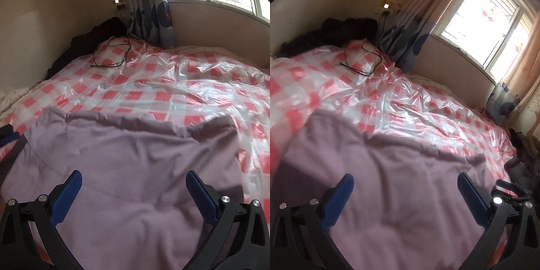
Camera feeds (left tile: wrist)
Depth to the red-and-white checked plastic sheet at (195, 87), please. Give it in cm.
~43 cm
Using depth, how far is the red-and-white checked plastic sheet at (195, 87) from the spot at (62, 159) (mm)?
~496 mm
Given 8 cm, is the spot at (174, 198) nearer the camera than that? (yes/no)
no
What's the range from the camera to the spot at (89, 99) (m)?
~0.51 m
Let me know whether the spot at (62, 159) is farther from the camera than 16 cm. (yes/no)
yes
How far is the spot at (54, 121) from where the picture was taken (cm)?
~34 cm
